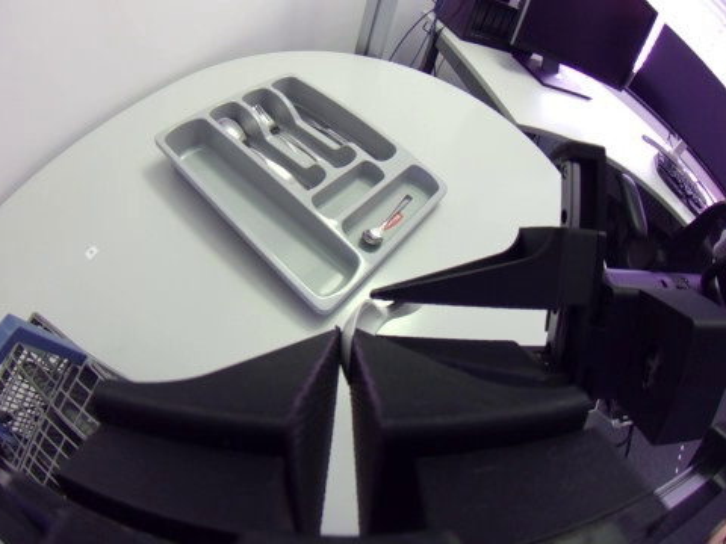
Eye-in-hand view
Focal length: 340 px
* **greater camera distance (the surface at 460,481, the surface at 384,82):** the surface at 384,82
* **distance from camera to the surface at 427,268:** 18.2in
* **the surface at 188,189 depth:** 17.4in
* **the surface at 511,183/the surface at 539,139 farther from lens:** the surface at 539,139
